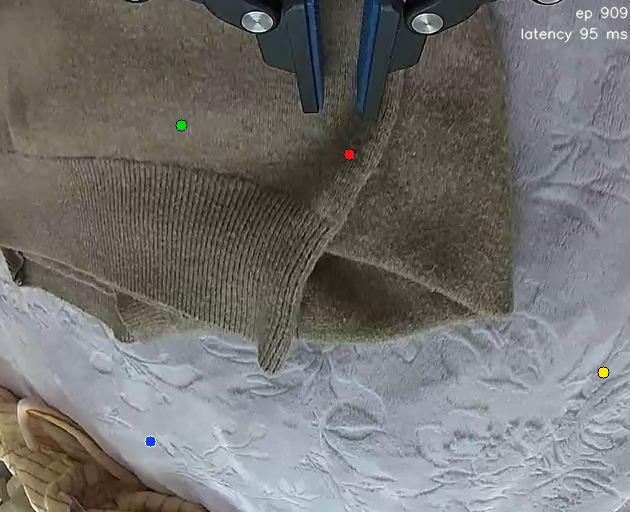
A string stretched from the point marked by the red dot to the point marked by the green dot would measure seven centimetres.
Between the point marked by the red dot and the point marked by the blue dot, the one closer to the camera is the point marked by the red dot.
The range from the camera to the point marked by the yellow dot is thirteen centimetres.
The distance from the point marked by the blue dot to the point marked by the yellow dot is thirty centimetres.
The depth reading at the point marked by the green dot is fourteen centimetres.
